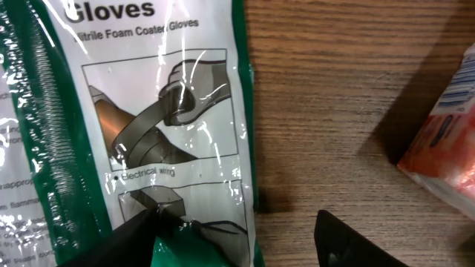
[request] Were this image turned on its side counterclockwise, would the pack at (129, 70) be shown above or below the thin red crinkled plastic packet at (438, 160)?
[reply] below
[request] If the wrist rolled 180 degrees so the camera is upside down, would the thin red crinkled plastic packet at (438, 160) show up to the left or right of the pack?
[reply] left
